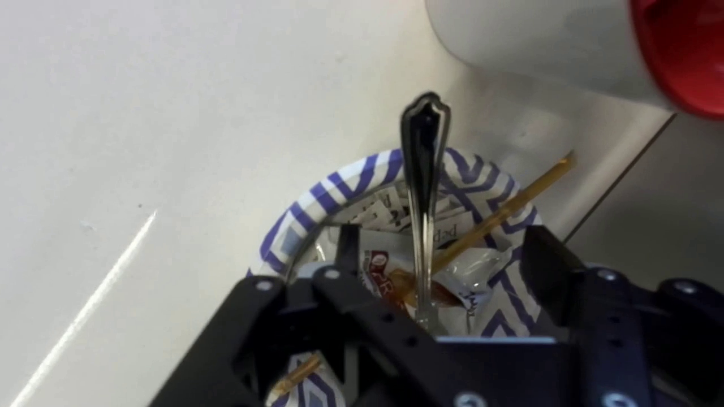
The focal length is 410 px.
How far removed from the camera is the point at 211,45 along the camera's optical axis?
15.9 centimetres

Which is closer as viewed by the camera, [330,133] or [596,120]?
[330,133]

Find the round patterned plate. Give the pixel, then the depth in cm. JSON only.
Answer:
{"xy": [339, 189], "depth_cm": 15.9}

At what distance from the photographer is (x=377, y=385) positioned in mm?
84

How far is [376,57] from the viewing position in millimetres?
181

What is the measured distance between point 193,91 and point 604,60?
140 mm

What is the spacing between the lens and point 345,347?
102mm

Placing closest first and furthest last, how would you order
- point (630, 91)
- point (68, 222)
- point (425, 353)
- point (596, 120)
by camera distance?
1. point (425, 353)
2. point (630, 91)
3. point (68, 222)
4. point (596, 120)

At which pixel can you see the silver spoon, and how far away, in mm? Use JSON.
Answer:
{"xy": [422, 164], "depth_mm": 145}

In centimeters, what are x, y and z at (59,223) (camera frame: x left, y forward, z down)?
(12.0, 16.3, 0.7)

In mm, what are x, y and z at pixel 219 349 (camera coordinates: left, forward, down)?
(31, 89, 31)

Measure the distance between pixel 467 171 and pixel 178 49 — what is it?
121 millimetres

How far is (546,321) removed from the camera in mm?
235

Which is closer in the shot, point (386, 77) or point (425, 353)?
point (425, 353)

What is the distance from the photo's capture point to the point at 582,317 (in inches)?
3.78

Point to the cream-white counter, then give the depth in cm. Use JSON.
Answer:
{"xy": [169, 142], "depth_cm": 16.6}

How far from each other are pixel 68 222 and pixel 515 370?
0.170 meters

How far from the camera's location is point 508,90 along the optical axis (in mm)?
206

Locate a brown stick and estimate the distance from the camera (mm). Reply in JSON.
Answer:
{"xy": [509, 207], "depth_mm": 179}

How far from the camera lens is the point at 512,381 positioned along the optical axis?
84 mm

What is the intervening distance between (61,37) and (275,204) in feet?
0.320
